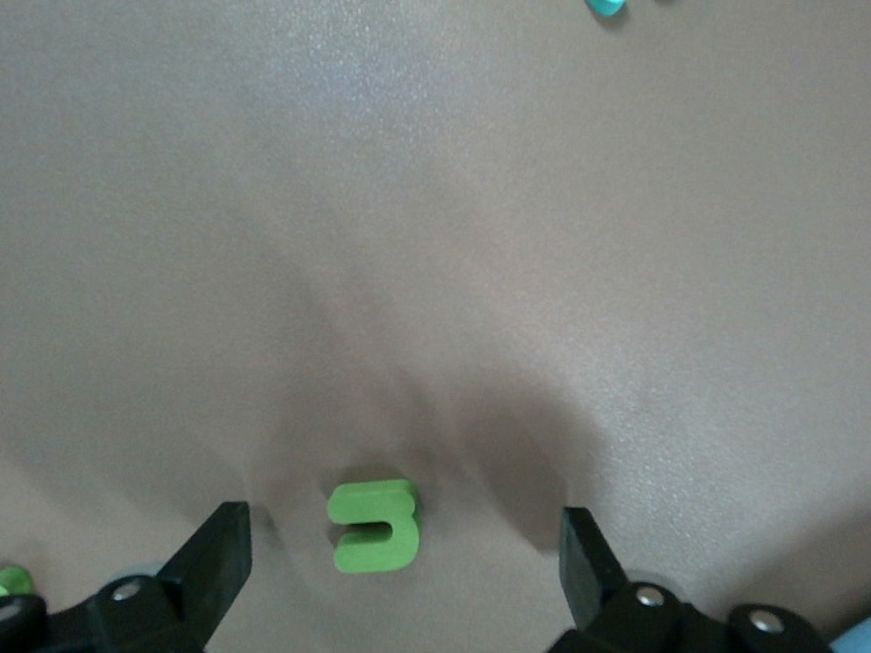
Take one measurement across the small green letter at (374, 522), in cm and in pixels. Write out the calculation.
Actual size ≈ 2.5 cm
Edges: (371, 481), (378, 572)
Size in the image = √((378 − 371)² + (572 − 481)²) = 91 px
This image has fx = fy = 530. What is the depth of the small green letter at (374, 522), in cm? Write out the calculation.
Distance = focal length × actual size ÷ size in the image = 530 × 2.5 ÷ 91 = 14.6 cm
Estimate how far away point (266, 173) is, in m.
0.139
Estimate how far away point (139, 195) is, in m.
0.140
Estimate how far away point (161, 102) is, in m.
0.137
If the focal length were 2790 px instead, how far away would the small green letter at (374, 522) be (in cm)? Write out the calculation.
Distance = focal length × actual size ÷ size in the image = 2790 × 2.5 ÷ 91 = 76.6 cm
